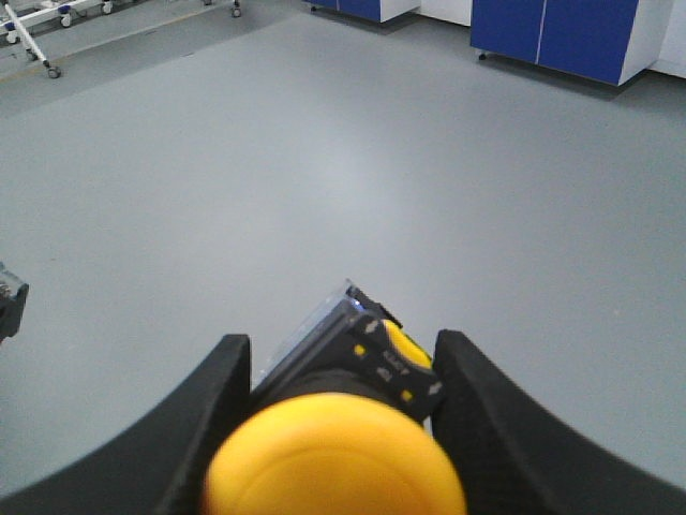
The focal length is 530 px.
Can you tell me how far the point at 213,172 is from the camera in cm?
216.1

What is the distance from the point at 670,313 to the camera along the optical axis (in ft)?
4.535

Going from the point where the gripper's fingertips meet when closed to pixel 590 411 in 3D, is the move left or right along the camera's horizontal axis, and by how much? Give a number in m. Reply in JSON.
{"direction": "right", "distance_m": 0.552}

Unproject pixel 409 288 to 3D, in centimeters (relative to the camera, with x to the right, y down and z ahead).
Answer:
(19.3, 13.9, 152.9)

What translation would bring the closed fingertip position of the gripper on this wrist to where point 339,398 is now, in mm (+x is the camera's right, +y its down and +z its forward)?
(-1, 0, -20)

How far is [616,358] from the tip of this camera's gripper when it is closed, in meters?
1.372

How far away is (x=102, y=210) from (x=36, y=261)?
302 mm

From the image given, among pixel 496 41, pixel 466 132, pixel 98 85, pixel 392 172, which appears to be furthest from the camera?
pixel 98 85

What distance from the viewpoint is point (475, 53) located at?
2.833 m

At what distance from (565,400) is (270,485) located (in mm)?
1314

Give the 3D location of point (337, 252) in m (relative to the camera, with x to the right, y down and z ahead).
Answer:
(-0.019, 0.041, 1.677)

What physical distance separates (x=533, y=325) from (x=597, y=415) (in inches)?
10.80

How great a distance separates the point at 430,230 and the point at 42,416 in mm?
1203

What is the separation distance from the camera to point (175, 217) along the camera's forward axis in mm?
1938

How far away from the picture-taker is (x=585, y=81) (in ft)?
8.010

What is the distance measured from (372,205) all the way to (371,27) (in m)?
1.898

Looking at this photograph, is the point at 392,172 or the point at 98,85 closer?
the point at 392,172

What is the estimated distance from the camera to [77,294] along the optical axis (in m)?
1.661

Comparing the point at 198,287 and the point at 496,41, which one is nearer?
the point at 198,287

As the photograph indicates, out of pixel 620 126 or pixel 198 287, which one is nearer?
pixel 198 287

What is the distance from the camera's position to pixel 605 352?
4.310ft

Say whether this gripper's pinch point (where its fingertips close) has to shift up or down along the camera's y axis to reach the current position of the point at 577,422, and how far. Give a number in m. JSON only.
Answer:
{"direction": "down", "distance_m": 0.371}

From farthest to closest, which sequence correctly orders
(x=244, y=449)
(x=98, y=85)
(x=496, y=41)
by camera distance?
(x=98, y=85) → (x=496, y=41) → (x=244, y=449)

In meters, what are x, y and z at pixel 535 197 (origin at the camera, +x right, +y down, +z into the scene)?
(0.655, -0.143, 1.816)

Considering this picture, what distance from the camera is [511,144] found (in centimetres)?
209.1

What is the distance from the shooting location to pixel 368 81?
106.50 inches

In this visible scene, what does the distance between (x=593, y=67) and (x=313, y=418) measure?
2527mm
